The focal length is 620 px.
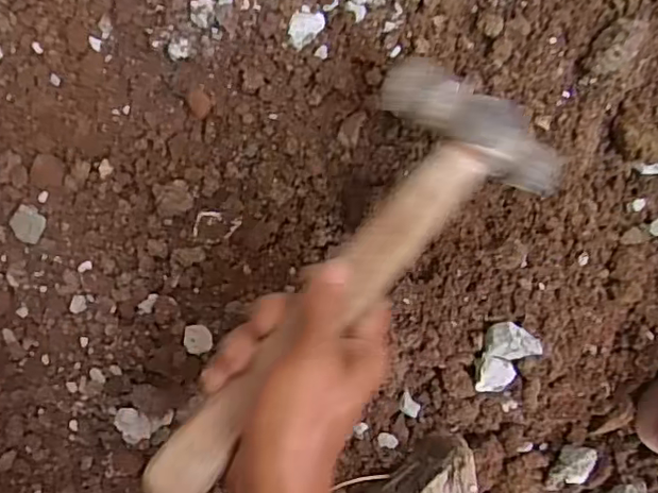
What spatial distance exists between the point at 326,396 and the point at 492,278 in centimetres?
21.4

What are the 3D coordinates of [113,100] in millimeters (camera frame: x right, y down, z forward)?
(-171, -114, 493)

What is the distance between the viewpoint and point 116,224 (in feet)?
1.591

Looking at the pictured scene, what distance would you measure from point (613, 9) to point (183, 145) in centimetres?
33.5

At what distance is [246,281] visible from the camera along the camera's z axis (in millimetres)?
457

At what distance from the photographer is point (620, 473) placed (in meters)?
0.569

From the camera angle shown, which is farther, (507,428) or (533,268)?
(507,428)

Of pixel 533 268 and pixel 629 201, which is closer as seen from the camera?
pixel 533 268

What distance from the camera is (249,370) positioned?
32.1 cm

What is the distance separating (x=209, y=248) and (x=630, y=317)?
0.348m

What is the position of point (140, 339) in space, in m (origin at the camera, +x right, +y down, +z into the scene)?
(-0.137, 0.068, 0.439)

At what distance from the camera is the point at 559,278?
474 mm

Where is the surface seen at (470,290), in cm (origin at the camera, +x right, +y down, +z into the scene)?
(10.4, 3.4, 46.5)

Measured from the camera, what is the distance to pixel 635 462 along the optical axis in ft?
1.847

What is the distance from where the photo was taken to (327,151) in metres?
0.478

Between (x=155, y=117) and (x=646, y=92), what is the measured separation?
0.383m

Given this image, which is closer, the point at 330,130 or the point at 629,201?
the point at 330,130

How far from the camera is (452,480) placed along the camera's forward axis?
1.475ft

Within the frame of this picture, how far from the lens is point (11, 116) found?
1.612 feet

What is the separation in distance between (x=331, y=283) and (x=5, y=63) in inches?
13.11

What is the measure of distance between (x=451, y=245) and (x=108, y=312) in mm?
259
